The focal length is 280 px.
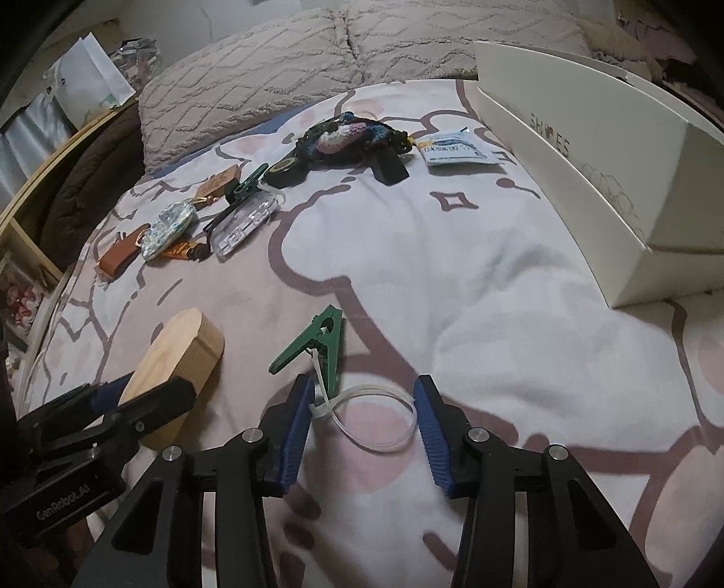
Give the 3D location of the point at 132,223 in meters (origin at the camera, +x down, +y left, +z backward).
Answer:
(-0.167, 0.442, -0.373)

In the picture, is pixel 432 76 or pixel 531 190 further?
pixel 432 76

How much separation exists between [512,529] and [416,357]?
92 millimetres

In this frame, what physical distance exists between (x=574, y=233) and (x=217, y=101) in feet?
2.52

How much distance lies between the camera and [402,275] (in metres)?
0.16

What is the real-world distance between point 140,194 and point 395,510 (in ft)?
2.25

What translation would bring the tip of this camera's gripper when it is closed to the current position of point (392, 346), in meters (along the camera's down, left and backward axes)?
(-0.019, -0.012, -0.005)

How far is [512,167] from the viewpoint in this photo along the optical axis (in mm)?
199

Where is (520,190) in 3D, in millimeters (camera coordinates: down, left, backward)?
(-92, -119, -175)

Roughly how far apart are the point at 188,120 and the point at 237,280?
0.66 meters

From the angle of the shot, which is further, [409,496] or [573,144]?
[573,144]

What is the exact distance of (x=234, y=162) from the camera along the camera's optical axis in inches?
15.01

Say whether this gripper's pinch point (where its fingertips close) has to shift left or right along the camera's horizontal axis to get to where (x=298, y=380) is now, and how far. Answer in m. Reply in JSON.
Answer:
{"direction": "left", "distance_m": 0.029}

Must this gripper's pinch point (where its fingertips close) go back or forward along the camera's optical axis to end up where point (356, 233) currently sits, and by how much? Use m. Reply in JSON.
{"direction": "forward", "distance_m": 0.057}

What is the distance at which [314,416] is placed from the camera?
0.12 meters

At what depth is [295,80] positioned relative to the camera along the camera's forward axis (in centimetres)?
46.4

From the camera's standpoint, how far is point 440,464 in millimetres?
75

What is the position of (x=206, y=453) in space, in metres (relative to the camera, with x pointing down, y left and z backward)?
(0.043, 0.048, -0.067)

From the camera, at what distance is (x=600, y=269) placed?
0.12m

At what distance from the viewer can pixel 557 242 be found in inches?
5.66

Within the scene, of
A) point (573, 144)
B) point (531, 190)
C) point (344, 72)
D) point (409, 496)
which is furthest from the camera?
point (344, 72)

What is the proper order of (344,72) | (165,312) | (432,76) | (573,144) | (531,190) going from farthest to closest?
(344,72) → (432,76) → (165,312) → (531,190) → (573,144)

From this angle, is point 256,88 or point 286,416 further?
point 256,88

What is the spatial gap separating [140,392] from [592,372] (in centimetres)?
22.7

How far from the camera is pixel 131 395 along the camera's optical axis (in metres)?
0.11

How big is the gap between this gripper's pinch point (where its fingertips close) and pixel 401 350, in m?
0.02

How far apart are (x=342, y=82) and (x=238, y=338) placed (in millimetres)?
624
